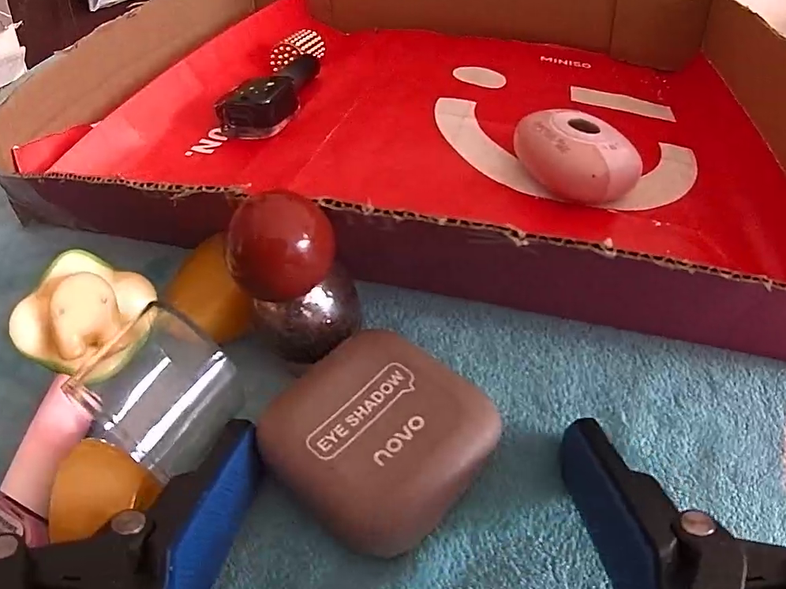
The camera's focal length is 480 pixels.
<question>In actual dimensions, is the red ball or the brown square eye shadow case at (380, 436) shorter in length?
(1) the brown square eye shadow case
(2) the red ball</question>
<answer>(2)</answer>
<question>With respect to the picture, does the brown square eye shadow case at (380, 436) head down or up to reach the red ball?
(1) down
(2) up</question>
<answer>(2)</answer>
